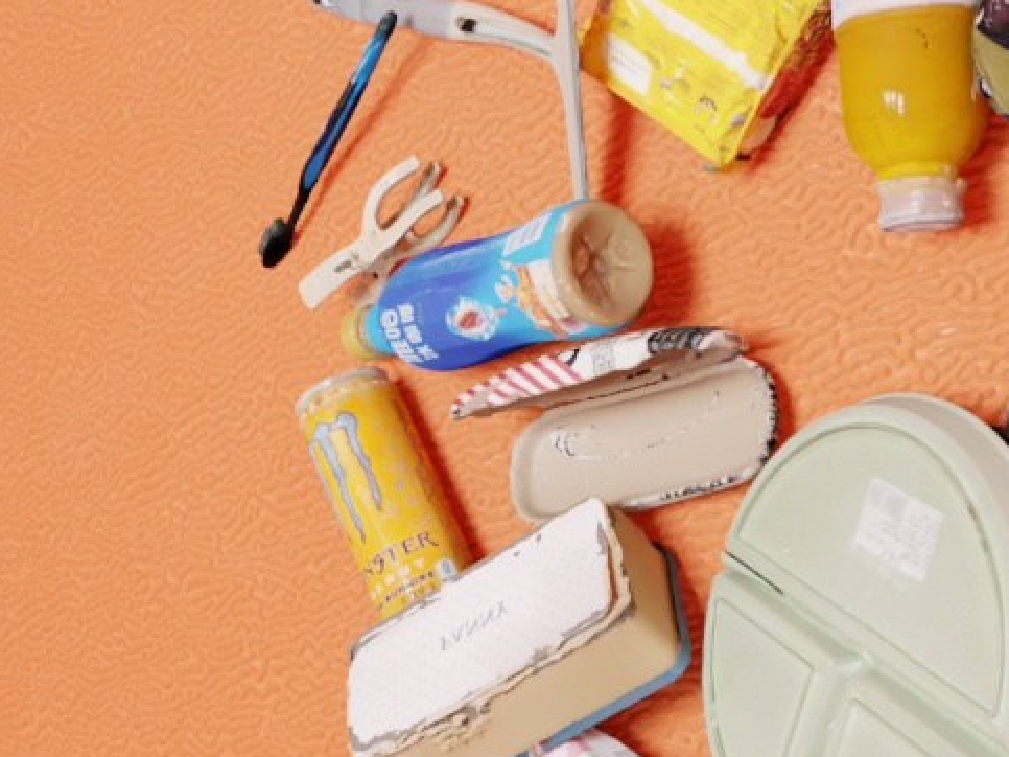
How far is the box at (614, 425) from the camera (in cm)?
92.7
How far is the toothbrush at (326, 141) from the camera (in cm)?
106.1
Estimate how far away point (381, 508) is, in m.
0.99
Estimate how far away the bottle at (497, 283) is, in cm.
97.2
